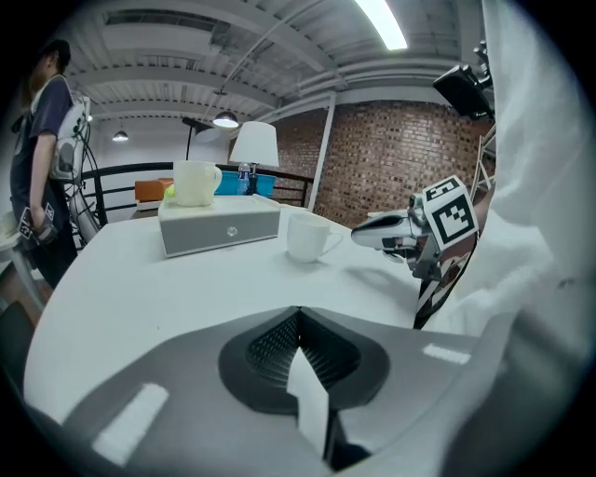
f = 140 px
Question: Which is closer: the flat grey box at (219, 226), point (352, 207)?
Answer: The flat grey box at (219, 226) is nearer the lens.

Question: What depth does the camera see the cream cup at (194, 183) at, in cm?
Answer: Roughly 21.8 cm.

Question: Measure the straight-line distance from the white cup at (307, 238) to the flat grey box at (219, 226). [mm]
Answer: That's roughly 161 mm.

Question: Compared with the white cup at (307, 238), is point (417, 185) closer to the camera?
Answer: No

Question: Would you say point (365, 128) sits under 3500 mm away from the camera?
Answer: Yes

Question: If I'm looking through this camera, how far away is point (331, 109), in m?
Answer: The depth is 1.820 m.

